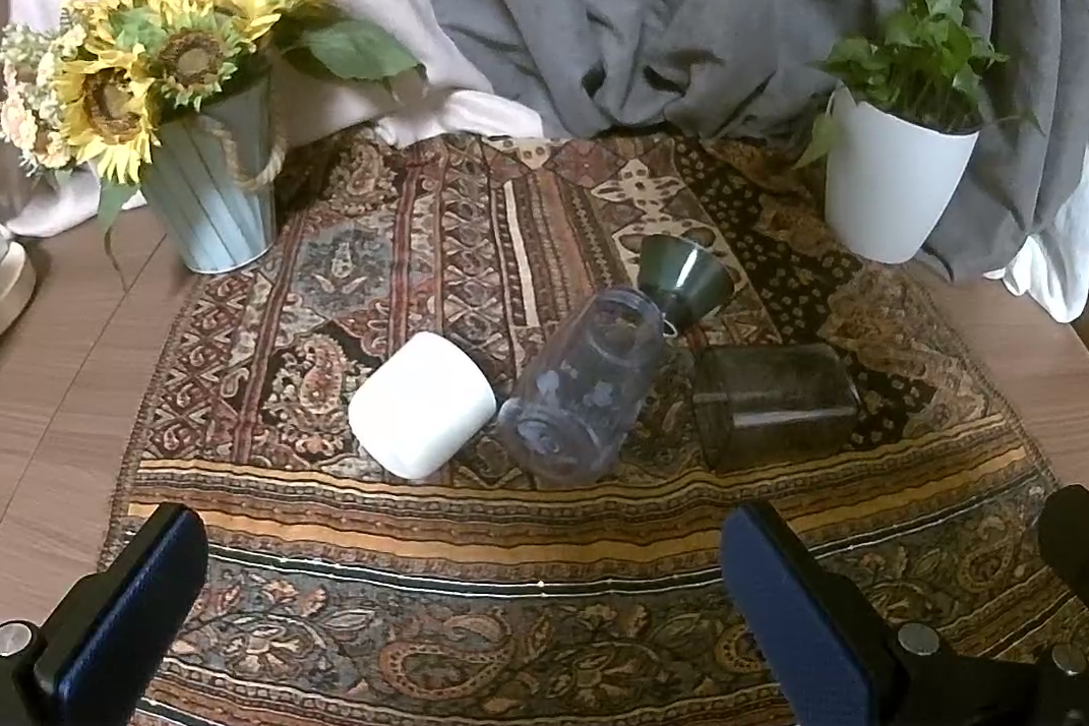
If an outpainting tool extended the scene outward past the white cup seen at (421, 403), away from the dark green cone-shaped cup seen at (685, 270), which border would grow, left or right?
[a] right
[b] left
Answer: [b]
In the camera image, which one lacks the other on its left side: the dark green cone-shaped cup seen at (685, 270) or the white cup seen at (421, 403)?
[a] the dark green cone-shaped cup
[b] the white cup
Answer: [b]
To centre the white potted plant in the photo, should the camera be panned right or left?
[a] right
[b] left
Answer: [a]
